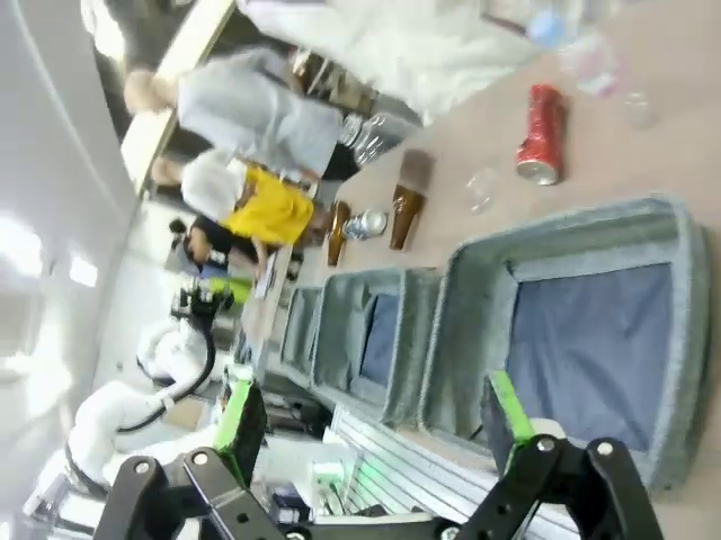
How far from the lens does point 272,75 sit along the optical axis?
1.37m

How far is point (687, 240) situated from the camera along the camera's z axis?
0.681ft

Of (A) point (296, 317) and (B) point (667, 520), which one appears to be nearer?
(B) point (667, 520)

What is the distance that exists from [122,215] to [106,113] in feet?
6.27

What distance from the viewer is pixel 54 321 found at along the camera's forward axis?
335.1 centimetres

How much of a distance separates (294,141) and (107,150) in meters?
3.71

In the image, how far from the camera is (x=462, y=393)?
1.508 feet

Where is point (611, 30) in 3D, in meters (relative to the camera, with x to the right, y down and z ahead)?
(0.329, -0.326, 0.393)

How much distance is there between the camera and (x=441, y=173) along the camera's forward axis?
72.4 cm

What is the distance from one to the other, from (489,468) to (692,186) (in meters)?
0.32

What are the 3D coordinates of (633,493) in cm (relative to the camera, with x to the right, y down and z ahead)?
(6.0, 4.8, 6.7)

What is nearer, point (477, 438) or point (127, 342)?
point (477, 438)

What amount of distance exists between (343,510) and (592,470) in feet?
3.45

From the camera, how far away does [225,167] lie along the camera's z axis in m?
2.60

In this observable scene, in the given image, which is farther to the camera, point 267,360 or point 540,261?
point 267,360

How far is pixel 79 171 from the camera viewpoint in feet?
10.62

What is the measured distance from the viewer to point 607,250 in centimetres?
34.7

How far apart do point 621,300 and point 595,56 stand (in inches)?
8.81

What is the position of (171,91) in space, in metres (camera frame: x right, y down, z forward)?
(-0.716, -0.706, 1.319)

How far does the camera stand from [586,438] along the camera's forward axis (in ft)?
1.04

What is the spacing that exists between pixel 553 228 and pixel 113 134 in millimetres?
4880

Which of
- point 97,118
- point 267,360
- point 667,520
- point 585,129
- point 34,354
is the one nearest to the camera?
point 667,520

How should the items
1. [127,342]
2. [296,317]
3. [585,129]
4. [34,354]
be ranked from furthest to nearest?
[127,342]
[34,354]
[296,317]
[585,129]
